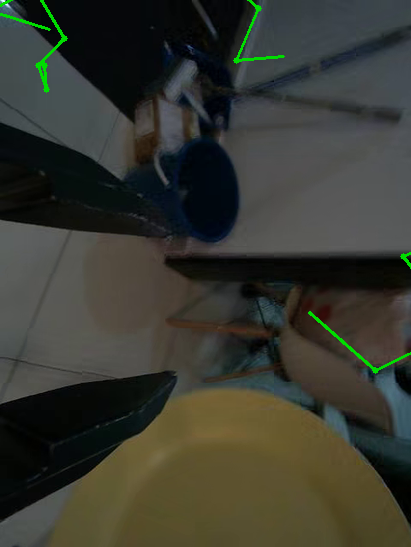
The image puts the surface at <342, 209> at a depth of 88.2 cm.
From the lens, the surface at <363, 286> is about 90.6 cm away.
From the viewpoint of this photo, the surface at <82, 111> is 91.6 cm away.
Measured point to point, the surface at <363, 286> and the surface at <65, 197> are 94.5 cm apart.
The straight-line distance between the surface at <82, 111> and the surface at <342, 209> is 72.2 cm.
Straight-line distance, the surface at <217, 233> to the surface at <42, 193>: 95.0 cm.
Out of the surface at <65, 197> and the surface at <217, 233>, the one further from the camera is the surface at <217, 233>.
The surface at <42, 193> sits 6.7 cm from the camera.
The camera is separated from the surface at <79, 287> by 93.9 cm.
